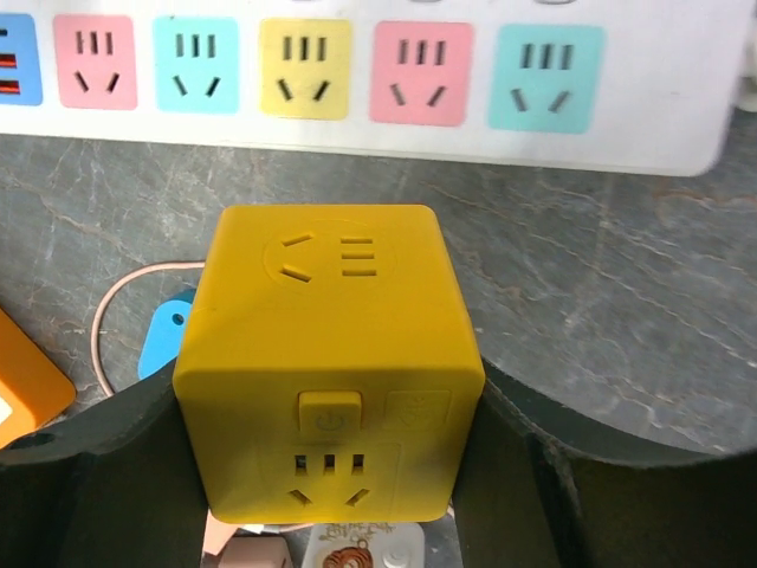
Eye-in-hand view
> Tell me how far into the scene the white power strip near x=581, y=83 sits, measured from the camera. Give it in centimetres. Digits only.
17.0
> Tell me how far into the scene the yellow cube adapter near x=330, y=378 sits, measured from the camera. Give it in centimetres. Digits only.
9.3
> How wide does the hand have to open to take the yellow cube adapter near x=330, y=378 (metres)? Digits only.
0.056
